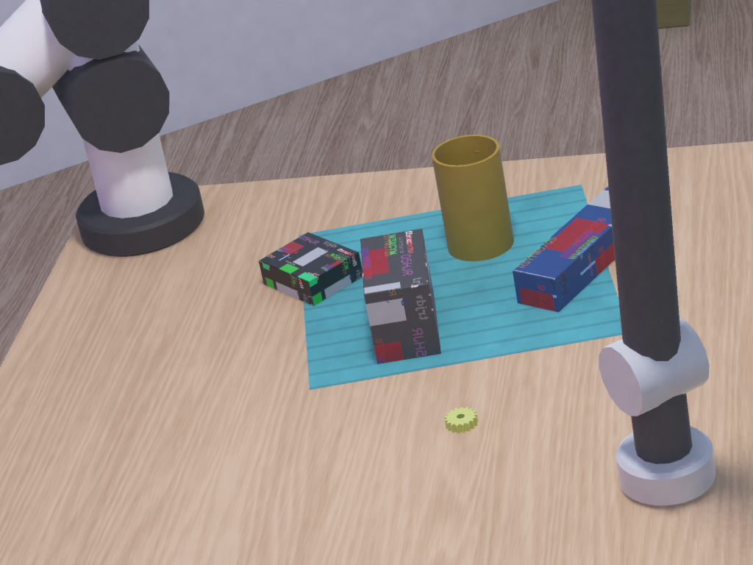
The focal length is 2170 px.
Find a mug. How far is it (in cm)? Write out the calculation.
Position in the image: (473, 197)
Opposite edges: (463, 136), (483, 259)
Apparent size = sqrt((483 - 463)^2 + (259 - 136)^2) = 125 px
Real size: about 13.2 cm
Depth = focal length * real size / apparent size = 2170 * 13.2 / 125 = 229.2 cm
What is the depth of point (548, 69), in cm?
468.6
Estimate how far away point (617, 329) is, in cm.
212.1
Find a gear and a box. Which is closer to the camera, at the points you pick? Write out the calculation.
Gear: at (461, 420), depth: about 201.4 cm
Box: at (311, 268), depth: about 226.6 cm
Depths: 201.4 < 226.6
Closer: gear
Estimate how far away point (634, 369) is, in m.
1.797
